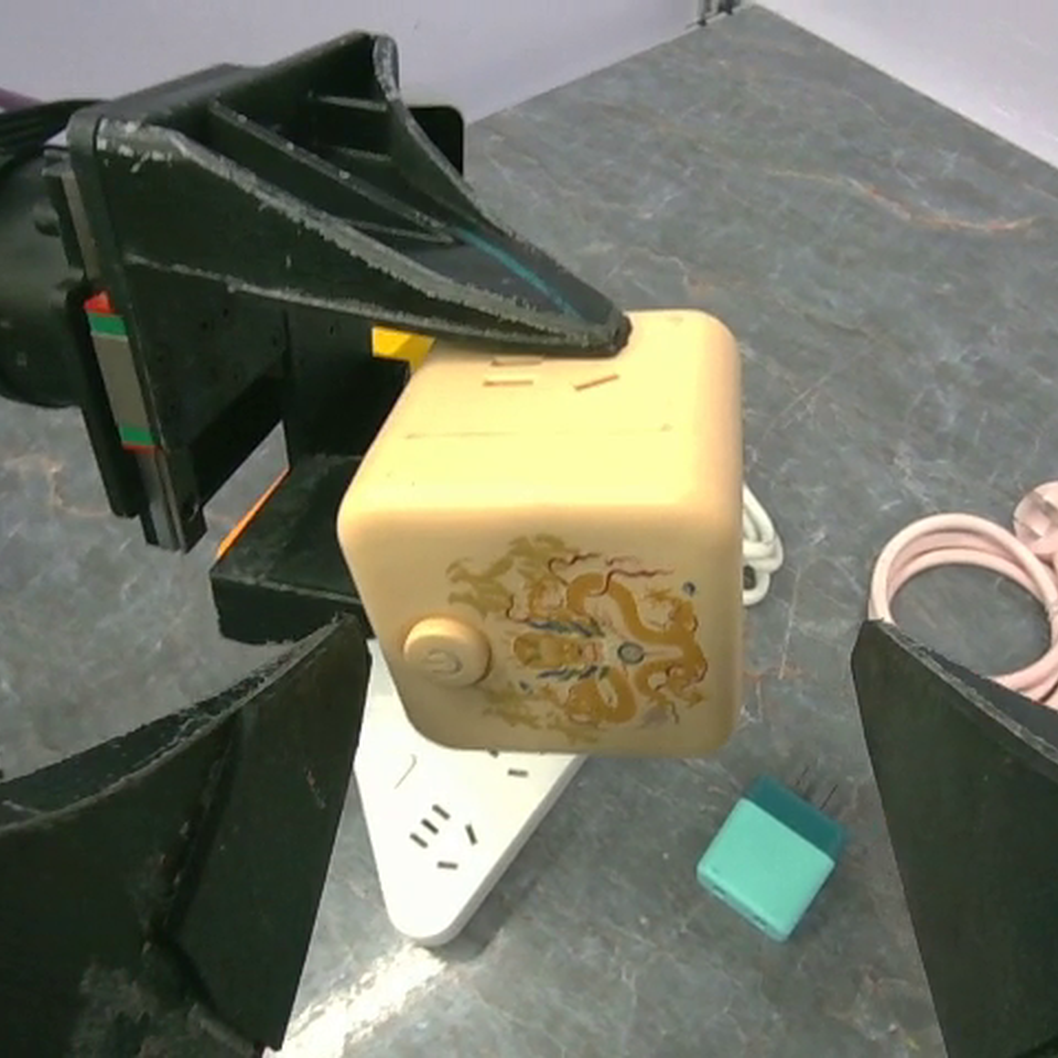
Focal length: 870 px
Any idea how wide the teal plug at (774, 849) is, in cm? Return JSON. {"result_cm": 4.0}
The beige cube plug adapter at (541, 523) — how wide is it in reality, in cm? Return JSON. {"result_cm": 5.4}
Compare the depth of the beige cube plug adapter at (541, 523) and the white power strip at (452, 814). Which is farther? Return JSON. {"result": "white power strip"}
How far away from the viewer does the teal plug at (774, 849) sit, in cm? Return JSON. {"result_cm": 31.7}
